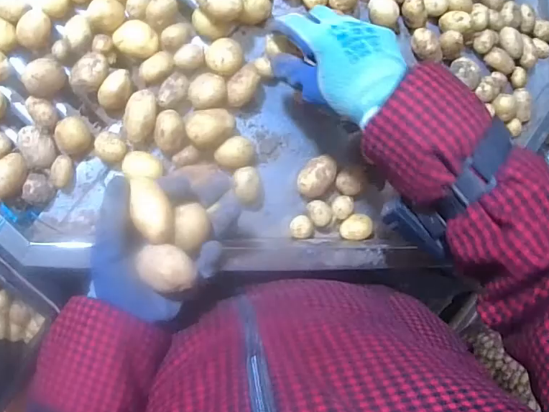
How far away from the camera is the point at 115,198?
335 millimetres

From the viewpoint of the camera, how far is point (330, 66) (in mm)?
348

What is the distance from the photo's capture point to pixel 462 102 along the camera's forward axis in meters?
0.301

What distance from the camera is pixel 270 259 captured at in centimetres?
45.5

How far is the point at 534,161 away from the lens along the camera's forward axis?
28.9 cm

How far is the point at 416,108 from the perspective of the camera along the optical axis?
30.6 cm

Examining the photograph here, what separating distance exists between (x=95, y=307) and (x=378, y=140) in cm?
26.2

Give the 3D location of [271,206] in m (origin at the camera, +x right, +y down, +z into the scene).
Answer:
(-0.003, 0.001, 0.495)

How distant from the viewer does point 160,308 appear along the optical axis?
0.360 m

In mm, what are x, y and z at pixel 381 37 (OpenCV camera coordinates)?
(93, -145, 353)

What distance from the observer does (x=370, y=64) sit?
0.340 metres

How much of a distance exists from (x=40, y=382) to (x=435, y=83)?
0.404 metres

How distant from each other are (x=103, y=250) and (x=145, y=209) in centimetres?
4.9

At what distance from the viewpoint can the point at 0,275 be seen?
49.7 cm

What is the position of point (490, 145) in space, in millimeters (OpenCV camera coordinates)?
(162, -46, 301)
